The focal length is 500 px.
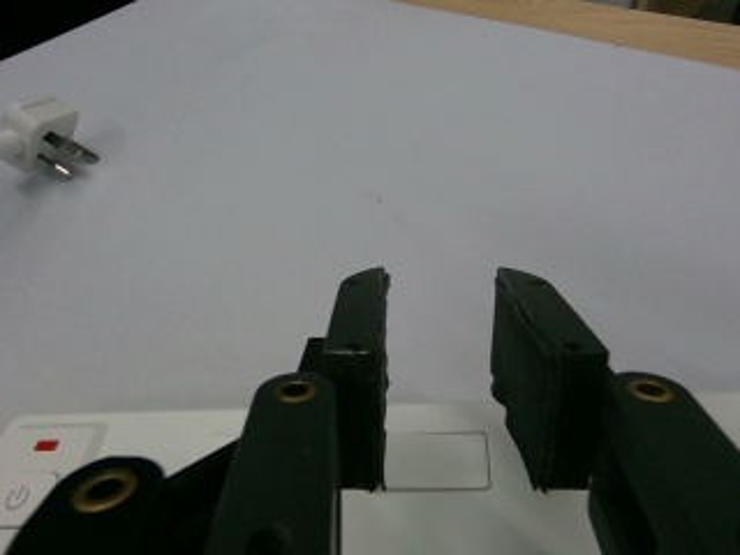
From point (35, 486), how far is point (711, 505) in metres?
0.147

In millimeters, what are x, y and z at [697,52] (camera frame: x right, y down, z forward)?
(199, -137, 293)

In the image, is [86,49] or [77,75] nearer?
[77,75]

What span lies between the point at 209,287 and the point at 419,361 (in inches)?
3.65

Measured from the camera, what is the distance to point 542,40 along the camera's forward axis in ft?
0.970

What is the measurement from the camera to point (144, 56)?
0.377 m

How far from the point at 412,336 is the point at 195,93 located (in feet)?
0.781

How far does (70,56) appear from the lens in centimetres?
39.9

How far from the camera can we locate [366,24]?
13.80 inches

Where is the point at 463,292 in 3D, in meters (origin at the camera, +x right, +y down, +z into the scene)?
(0.034, 0.005, 0.180)

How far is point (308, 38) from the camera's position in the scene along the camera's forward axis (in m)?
0.350

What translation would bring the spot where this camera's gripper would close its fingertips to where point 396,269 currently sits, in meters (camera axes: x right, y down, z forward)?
(-0.004, -0.010, 0.081)

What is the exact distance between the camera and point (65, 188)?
0.273m

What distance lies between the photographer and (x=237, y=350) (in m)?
0.181

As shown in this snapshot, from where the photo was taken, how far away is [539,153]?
22.4 cm

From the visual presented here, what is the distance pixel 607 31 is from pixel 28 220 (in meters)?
0.361

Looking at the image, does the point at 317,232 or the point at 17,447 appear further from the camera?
the point at 317,232

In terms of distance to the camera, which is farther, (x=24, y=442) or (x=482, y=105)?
(x=482, y=105)

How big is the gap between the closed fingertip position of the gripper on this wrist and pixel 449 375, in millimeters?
54

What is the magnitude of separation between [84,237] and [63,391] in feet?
0.287

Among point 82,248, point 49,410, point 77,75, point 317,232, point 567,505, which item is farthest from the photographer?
point 77,75

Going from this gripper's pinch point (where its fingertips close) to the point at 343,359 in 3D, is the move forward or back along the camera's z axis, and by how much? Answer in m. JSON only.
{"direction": "back", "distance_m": 0.037}

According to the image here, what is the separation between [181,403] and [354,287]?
0.104 meters

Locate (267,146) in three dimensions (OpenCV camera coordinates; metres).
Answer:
(-0.054, -0.069, 0.267)

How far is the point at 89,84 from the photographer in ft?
1.179

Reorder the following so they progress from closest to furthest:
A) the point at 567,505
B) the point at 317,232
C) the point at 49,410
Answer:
the point at 567,505
the point at 49,410
the point at 317,232

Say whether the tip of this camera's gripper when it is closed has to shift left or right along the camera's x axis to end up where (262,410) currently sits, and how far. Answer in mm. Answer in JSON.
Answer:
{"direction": "left", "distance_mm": 29}
